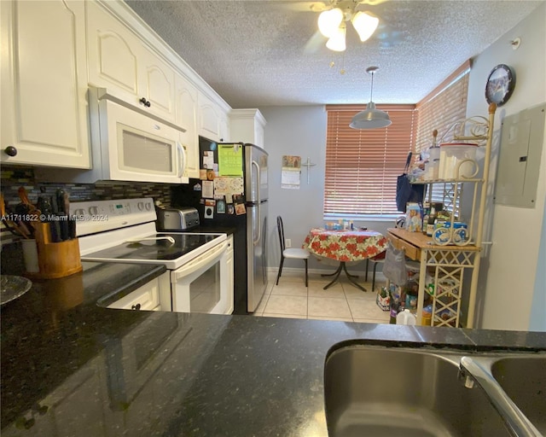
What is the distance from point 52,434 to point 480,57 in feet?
10.5

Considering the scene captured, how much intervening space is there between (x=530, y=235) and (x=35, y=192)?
2830mm

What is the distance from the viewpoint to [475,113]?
225 cm

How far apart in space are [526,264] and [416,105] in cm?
257

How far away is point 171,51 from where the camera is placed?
6.06 ft

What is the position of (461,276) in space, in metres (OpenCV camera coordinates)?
(1.45, 0.45, 2.02)

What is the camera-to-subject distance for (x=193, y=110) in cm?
227

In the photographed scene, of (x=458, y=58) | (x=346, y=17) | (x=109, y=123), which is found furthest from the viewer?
(x=458, y=58)

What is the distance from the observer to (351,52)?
2.18 m

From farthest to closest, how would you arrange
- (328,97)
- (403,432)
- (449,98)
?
(328,97)
(449,98)
(403,432)

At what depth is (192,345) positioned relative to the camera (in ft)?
2.07

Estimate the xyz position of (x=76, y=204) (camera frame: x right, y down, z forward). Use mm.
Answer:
(-1117, -80, 1491)

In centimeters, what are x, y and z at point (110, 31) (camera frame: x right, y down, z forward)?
(-84, -97, 136)

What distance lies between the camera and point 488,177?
2033 millimetres

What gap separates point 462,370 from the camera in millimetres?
621

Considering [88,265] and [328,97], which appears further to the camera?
[328,97]

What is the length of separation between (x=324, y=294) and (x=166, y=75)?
2701mm

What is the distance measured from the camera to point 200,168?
246cm

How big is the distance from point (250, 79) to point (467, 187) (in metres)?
2.33

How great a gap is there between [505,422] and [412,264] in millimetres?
2101

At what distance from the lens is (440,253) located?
6.81 ft

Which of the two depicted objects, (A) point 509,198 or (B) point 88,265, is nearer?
(B) point 88,265

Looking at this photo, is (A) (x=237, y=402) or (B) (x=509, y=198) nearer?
(A) (x=237, y=402)
